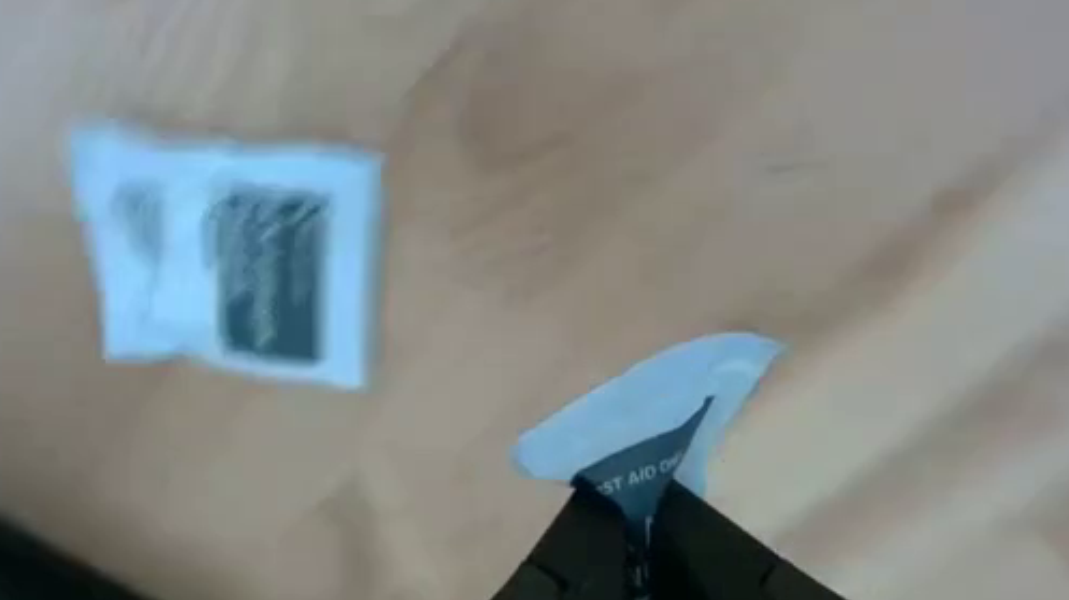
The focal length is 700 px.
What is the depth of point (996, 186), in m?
0.148
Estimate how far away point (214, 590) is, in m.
0.183
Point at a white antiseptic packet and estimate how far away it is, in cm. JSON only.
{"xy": [231, 224], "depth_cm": 13.9}
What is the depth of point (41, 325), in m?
0.147
